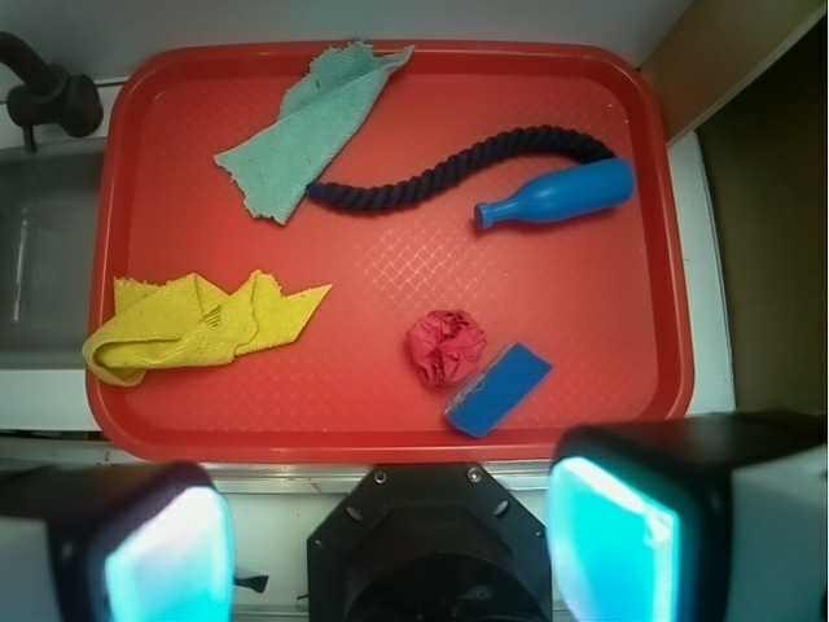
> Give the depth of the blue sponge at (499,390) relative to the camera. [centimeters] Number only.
26.9
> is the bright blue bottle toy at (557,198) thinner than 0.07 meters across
Yes
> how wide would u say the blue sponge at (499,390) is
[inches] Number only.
1.2
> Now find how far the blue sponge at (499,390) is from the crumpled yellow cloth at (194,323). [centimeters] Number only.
20.0
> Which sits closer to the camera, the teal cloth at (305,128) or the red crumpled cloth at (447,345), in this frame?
red crumpled cloth
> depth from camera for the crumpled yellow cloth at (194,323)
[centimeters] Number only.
27.4
